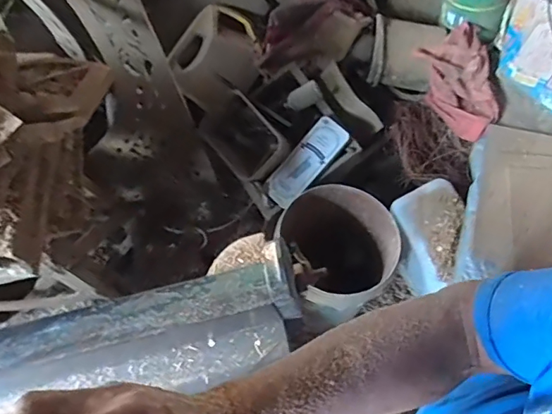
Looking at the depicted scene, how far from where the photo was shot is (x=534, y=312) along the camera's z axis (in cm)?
29.8

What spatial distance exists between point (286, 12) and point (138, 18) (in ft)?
1.466

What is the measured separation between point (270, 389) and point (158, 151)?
3.727 feet

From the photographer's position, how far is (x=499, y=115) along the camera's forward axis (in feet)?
3.670

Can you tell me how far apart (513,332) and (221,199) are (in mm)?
1293

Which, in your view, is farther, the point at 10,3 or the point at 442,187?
the point at 10,3

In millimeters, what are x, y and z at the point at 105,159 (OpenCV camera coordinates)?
(-476, -136, 1407)

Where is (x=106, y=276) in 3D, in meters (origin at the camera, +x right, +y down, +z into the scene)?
(-0.425, 0.178, 1.262)

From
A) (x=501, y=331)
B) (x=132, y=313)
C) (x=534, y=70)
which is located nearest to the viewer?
(x=501, y=331)

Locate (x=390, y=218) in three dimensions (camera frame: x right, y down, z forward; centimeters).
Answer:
(29.5, 3.1, 116.9)

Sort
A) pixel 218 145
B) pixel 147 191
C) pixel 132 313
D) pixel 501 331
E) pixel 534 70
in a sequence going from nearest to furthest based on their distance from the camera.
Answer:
pixel 501 331, pixel 132 313, pixel 534 70, pixel 218 145, pixel 147 191

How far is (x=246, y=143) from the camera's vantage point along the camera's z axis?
126.9 centimetres

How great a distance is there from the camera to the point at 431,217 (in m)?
1.117

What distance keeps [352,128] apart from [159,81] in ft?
1.738

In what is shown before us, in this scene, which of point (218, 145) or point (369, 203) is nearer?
point (369, 203)

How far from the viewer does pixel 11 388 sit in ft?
2.168

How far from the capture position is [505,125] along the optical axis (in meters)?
1.107

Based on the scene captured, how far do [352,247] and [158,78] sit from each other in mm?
651

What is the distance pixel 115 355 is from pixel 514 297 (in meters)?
0.528

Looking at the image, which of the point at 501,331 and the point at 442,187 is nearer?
the point at 501,331

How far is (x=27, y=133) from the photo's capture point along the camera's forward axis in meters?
0.786

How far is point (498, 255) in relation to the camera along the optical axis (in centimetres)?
101.4

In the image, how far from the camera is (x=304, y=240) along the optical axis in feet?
3.814
